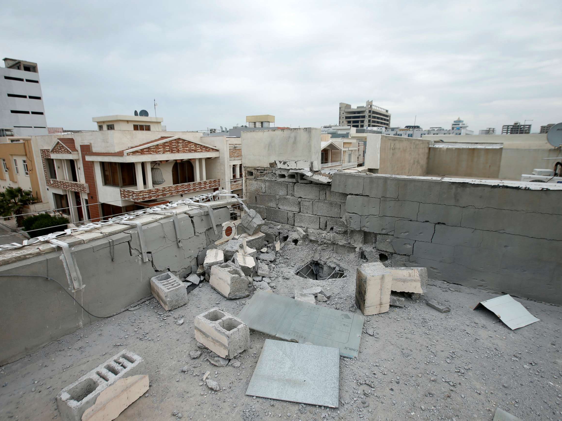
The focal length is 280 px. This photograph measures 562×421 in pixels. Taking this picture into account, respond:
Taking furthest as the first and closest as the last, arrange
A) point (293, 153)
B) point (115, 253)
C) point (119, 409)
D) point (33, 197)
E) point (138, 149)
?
point (33, 197)
point (138, 149)
point (293, 153)
point (115, 253)
point (119, 409)

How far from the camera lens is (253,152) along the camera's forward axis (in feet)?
21.9

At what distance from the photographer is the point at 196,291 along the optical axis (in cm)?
462

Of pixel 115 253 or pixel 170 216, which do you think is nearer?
pixel 115 253

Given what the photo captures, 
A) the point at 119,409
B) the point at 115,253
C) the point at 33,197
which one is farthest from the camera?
the point at 33,197

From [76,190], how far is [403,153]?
1989 centimetres

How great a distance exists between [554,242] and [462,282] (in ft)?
4.29

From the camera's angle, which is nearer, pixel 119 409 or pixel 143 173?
pixel 119 409

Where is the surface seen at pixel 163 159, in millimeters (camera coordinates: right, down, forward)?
(-6649, -2887, 16073)

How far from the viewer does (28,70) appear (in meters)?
40.6

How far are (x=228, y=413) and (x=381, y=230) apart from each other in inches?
147

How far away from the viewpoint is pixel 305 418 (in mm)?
2535

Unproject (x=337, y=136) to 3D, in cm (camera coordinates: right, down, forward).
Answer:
(718, -940, 3619)

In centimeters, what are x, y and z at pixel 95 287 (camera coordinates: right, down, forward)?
(-247, 103, 377)

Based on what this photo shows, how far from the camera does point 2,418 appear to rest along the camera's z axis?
8.20 feet

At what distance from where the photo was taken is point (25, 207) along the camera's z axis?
69.6ft

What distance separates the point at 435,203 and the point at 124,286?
16.2 feet

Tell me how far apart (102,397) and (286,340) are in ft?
6.12

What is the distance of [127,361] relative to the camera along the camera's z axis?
2.83 meters

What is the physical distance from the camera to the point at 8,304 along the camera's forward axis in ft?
9.96

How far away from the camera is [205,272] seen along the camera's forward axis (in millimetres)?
4931

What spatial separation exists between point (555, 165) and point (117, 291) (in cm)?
1097

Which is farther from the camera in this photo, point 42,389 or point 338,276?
point 338,276
